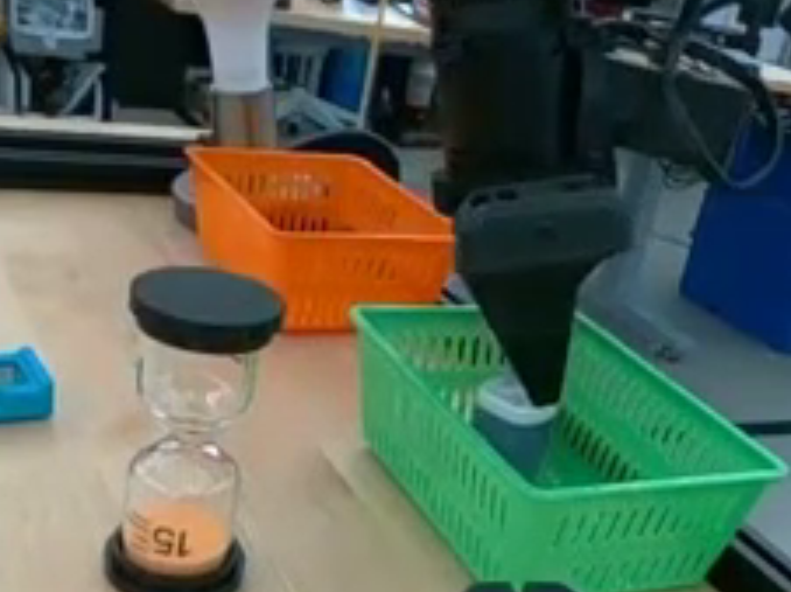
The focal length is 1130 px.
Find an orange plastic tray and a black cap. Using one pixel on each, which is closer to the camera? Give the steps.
Orange plastic tray: pixel (334, 257), depth ≈ 58.2 cm
Black cap: pixel (208, 310), depth ≈ 33.7 cm
Depths: 33.7 < 58.2
Closer to the camera: black cap
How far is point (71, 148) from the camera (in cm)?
78.0
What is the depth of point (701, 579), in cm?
44.3
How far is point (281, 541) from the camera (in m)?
0.423
